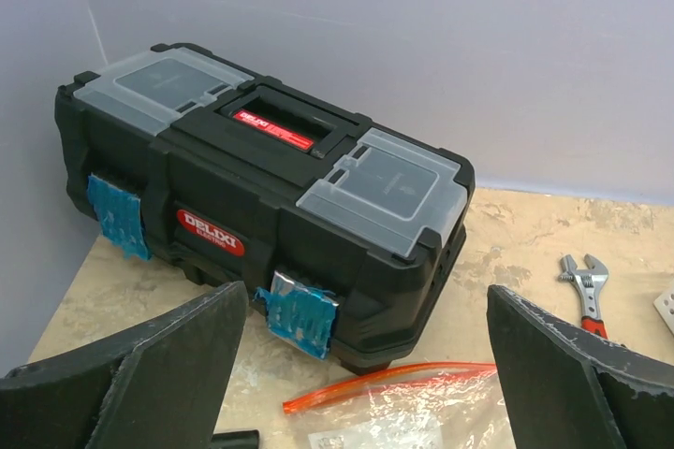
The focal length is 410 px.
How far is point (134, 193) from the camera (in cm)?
38.7
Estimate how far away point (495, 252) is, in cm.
62.4
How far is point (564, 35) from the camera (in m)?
0.553
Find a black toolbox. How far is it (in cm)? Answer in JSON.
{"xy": [264, 178], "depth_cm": 34.8}
